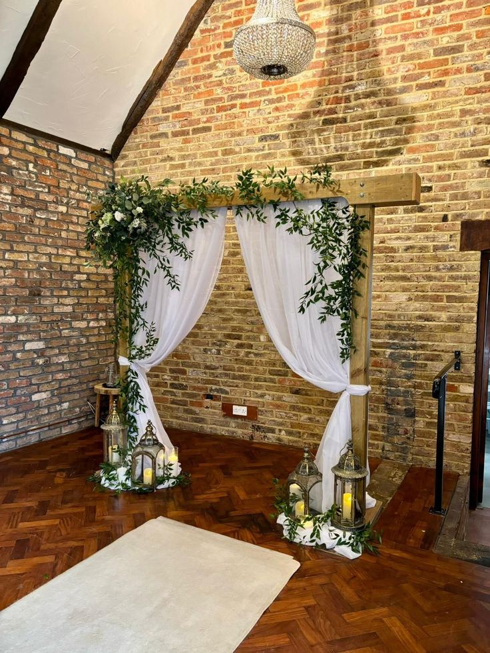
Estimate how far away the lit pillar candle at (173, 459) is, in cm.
338.3
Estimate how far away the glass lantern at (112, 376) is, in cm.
455.9
